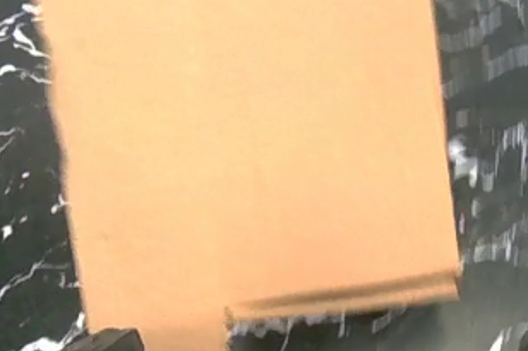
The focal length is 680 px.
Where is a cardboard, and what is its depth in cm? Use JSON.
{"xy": [247, 103], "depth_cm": 23.5}
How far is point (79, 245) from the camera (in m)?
0.232
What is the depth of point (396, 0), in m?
0.252
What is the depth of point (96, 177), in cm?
23.0
